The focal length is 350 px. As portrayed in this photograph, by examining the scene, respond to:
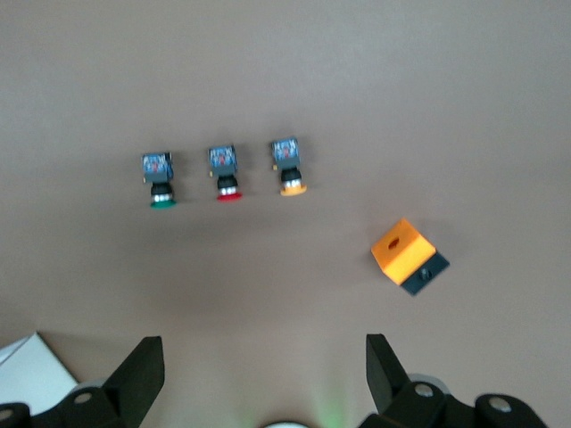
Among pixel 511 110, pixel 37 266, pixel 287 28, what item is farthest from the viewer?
pixel 37 266

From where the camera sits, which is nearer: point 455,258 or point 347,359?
point 455,258

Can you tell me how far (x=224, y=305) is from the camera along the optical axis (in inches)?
22.97

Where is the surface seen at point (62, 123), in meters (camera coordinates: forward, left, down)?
(0.485, 0.320, -0.130)

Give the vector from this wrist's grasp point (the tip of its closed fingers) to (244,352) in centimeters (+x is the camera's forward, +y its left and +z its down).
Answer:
(45.2, 6.6, 18.6)

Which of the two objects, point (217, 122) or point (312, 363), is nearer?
point (217, 122)

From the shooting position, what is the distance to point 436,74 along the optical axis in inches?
18.32

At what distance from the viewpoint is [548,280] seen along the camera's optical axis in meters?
0.571

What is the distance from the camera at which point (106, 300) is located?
578mm

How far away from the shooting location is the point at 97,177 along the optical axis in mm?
511

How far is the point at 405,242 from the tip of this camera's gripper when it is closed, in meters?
0.365

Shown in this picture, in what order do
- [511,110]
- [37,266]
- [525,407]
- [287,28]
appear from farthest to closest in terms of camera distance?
[37,266], [511,110], [287,28], [525,407]

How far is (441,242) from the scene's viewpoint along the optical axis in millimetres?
547

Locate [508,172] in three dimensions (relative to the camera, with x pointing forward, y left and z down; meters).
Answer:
(0.510, -0.330, -0.064)

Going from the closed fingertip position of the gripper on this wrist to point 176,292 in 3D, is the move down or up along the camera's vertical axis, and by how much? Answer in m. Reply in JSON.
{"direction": "down", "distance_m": 0.070}

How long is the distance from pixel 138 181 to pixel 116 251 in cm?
12.6

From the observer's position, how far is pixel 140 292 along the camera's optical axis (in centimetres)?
57.3

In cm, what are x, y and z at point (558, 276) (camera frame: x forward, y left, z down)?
(56.8, -45.1, 10.2)

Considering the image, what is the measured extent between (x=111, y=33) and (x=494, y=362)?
81.5cm

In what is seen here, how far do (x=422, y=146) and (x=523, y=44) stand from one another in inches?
7.04

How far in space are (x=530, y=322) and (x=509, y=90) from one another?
0.399m

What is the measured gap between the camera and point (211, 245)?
547 millimetres

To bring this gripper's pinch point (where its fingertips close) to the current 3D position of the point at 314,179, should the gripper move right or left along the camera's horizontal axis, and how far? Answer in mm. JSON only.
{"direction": "right", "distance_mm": 51}

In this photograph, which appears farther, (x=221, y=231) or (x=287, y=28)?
(x=221, y=231)

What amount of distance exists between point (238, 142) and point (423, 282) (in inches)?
12.96

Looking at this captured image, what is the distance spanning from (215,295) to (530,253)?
52.0 centimetres

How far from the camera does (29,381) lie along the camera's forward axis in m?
0.543
